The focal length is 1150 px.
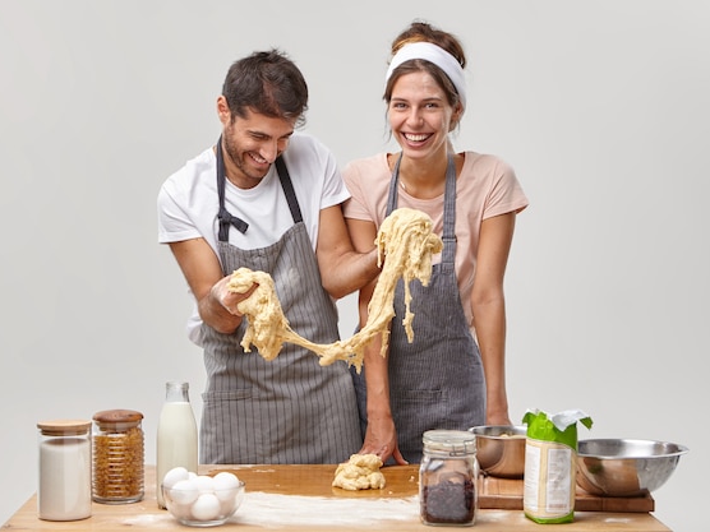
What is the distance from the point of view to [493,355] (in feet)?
13.9

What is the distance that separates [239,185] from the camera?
4327 millimetres

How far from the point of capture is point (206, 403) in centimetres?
441

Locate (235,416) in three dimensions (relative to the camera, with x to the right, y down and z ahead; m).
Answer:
(-0.45, 0.56, 4.33)

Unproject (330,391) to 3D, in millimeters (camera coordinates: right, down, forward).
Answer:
(-94, 472, 4355)

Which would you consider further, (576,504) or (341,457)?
(341,457)

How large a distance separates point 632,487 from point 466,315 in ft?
3.94

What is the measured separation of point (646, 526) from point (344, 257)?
5.04 ft

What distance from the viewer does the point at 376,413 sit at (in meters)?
4.20

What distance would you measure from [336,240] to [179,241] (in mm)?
580

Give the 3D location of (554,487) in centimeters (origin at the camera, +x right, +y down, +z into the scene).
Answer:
(56, 62, 322)

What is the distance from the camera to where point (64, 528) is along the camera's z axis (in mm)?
3246

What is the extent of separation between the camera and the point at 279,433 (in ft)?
14.2

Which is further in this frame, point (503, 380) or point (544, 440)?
point (503, 380)

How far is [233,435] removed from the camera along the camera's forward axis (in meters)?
4.33

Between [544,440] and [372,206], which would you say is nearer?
[544,440]

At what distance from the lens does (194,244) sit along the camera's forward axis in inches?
167

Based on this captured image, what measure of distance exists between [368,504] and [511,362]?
3.26 metres

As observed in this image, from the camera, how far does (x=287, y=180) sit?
434cm

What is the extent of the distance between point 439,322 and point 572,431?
1229 mm

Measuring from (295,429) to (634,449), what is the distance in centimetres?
133
